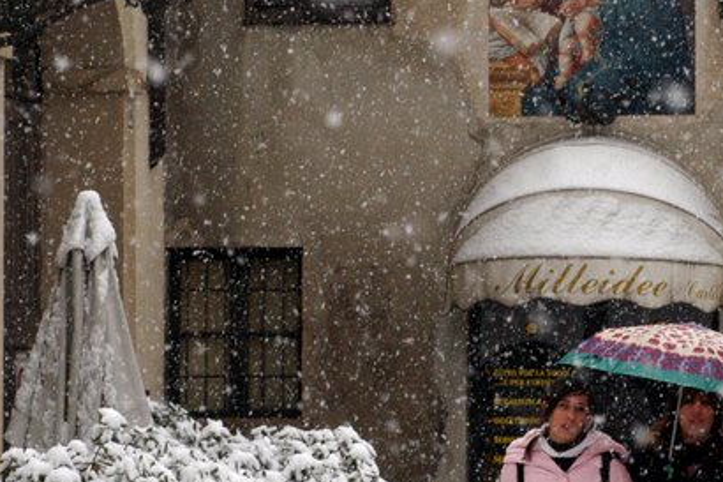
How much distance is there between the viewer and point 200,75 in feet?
65.9

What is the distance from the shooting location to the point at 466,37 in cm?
1969

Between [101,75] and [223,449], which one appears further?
[101,75]

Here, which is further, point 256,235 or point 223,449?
point 256,235

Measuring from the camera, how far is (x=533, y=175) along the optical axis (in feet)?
62.5

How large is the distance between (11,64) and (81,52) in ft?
2.99

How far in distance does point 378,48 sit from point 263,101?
94 centimetres

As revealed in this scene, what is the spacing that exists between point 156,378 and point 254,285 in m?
1.20

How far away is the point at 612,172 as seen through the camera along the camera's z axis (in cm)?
1885

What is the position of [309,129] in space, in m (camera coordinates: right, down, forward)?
(-0.38, -0.82, 19.94)

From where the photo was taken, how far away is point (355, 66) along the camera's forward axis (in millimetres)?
19876

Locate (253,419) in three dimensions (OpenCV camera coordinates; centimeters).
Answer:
(-80, 132, 1996)

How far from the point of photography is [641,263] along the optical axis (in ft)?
60.2

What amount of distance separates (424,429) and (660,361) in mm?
9870

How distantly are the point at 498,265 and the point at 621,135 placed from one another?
159cm

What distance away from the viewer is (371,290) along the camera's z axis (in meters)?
19.8

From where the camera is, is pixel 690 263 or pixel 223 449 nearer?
pixel 223 449

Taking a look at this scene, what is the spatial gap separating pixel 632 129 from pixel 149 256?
3610mm

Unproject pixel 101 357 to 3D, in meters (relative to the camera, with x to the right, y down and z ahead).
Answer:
(-1.35, 0.61, 14.14)

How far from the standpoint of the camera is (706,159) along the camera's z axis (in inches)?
767

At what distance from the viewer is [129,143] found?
63.1 ft
